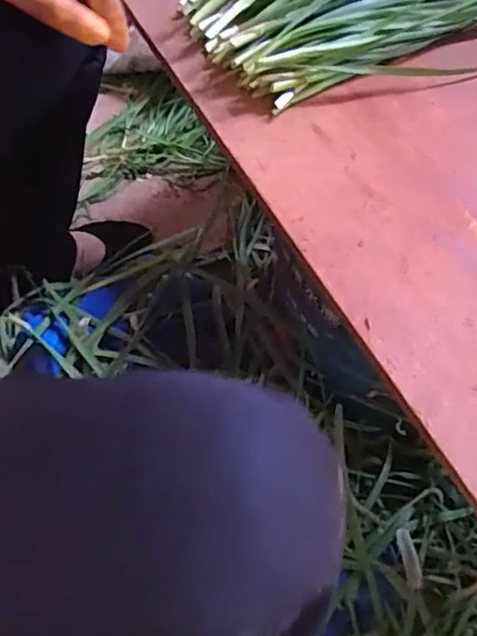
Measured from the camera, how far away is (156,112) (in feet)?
2.876

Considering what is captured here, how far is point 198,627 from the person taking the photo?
25.8 centimetres

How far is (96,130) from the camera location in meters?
0.884

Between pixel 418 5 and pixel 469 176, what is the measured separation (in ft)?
0.520

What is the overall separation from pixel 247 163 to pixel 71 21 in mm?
148

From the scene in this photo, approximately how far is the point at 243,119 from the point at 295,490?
0.279 m

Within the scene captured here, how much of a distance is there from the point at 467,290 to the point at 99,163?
0.636 m

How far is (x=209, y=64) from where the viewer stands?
0.457m

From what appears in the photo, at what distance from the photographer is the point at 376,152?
413 mm

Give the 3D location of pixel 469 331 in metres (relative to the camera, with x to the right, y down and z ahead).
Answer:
(0.144, 0.007, 0.354)

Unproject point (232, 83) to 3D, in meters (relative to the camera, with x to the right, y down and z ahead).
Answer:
(-0.005, -0.186, 0.442)

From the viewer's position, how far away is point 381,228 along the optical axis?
38.6 cm

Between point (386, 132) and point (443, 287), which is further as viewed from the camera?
point (386, 132)

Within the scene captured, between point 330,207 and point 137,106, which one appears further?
point 137,106

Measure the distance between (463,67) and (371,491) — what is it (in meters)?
0.398

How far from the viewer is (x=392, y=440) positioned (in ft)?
1.948

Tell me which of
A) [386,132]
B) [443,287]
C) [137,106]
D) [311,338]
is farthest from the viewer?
[137,106]

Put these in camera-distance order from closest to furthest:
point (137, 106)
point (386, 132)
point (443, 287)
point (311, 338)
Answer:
point (443, 287), point (386, 132), point (311, 338), point (137, 106)

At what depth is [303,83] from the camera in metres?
0.425

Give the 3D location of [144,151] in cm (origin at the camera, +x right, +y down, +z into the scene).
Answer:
(-13.7, -25.0, 85.0)

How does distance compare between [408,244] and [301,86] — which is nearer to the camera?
[408,244]

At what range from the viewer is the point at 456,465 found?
33.2 cm
